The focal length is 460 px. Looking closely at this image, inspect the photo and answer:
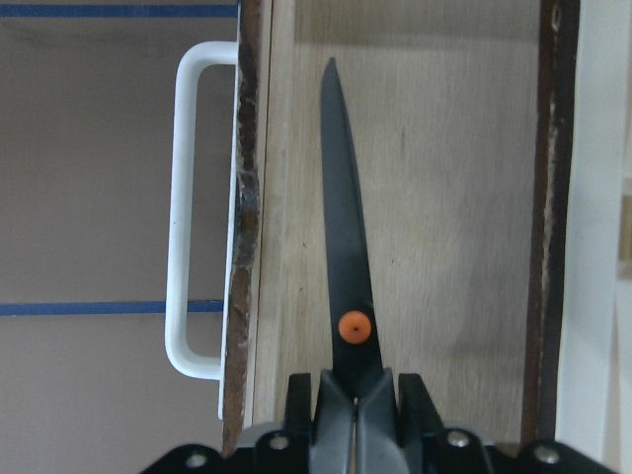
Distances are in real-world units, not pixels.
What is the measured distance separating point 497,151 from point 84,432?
39.4cm

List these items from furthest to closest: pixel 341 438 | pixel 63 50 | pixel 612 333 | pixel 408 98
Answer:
pixel 63 50, pixel 408 98, pixel 612 333, pixel 341 438

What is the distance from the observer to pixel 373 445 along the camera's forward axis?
0.143 metres

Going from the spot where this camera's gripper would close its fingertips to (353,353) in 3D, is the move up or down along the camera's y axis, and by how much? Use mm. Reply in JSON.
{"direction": "up", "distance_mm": 20}

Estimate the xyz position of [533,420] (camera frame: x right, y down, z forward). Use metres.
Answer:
(0.104, 0.089, 0.221)

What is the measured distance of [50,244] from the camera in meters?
0.379

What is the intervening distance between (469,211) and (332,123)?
14.4cm

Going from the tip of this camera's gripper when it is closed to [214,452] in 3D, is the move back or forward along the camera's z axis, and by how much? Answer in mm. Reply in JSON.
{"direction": "back", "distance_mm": 53}

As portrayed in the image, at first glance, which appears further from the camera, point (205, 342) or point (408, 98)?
point (205, 342)

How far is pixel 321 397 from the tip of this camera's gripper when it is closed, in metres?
0.019

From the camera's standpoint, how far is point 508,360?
10.84 inches

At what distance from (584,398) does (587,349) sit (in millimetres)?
22

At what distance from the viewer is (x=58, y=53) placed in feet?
1.218

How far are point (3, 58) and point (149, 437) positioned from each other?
338 millimetres

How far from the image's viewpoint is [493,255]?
0.273 m

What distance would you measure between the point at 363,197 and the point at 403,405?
146mm

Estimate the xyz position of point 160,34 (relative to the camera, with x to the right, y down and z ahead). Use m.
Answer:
(-0.132, -0.167, 0.376)

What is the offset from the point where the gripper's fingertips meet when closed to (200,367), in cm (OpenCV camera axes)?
(-7.3, 0.9, 7.4)

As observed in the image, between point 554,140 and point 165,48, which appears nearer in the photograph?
point 554,140

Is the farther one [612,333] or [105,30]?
[105,30]

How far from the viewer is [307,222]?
268mm

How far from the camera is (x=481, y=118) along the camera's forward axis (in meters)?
0.269

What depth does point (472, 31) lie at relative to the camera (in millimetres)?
265

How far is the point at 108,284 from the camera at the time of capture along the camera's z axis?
384 millimetres

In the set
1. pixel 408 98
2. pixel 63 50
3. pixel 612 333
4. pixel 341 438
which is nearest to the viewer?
pixel 341 438

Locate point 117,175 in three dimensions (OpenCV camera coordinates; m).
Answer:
(-0.169, -0.051, 0.380)
